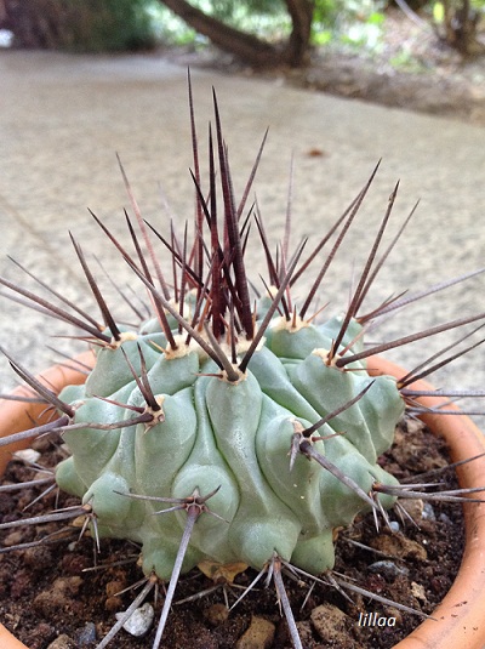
<question>Give me a length estimate for the small stone near x=399, y=547. Measure in millimetres. A rough figure will do. Just the number.</question>
<answer>14</answer>
<question>What is the depth value of the small stone near x=399, y=547 in millimetres? A rough figure will do. Just the number.</question>
<answer>263</answer>
<question>Estimate depth: the pebble near x=387, y=569. Measure in millimetres. A rough figure will do. Just the number.</question>
<answer>257</answer>
